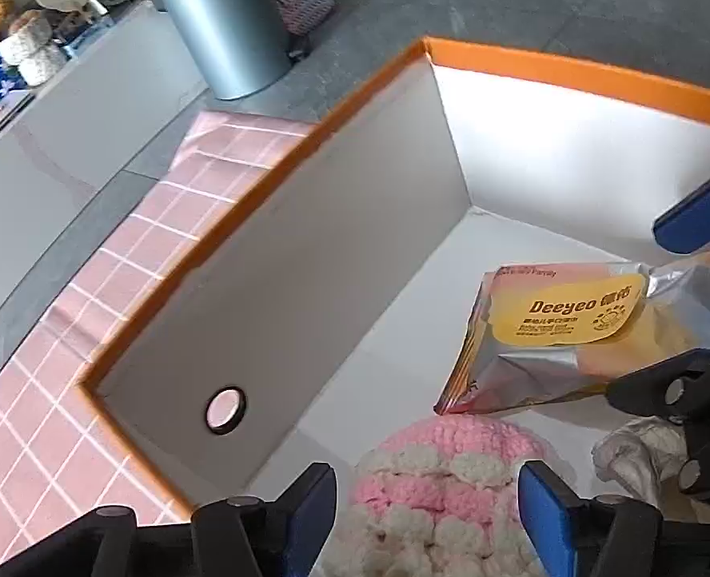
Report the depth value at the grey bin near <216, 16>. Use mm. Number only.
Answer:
1269
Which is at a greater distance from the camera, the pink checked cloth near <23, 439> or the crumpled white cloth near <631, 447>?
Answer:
pink checked cloth
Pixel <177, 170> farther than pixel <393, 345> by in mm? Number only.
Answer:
180
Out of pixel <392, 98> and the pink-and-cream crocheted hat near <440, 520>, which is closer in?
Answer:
pink-and-cream crocheted hat near <440, 520>
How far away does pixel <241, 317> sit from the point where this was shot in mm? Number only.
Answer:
233
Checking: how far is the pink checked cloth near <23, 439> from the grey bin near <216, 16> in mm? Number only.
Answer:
1187
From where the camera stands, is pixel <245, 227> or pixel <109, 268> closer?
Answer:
pixel <245, 227>
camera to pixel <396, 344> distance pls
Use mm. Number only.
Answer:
283
